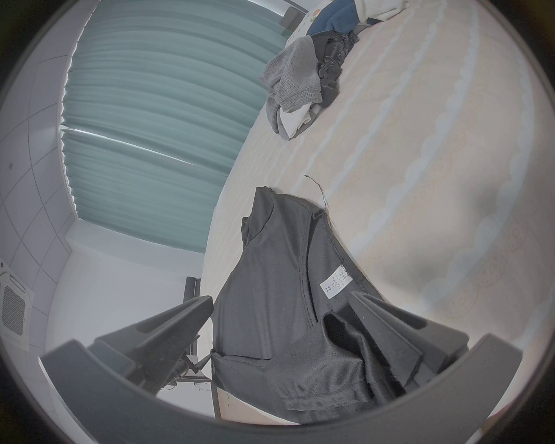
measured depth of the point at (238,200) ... 63 cm
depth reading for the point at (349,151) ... 17 cm
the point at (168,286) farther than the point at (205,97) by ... 90 cm
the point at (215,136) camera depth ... 129 cm
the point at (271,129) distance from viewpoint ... 51 cm
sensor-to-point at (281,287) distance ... 21 cm
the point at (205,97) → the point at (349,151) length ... 154 cm
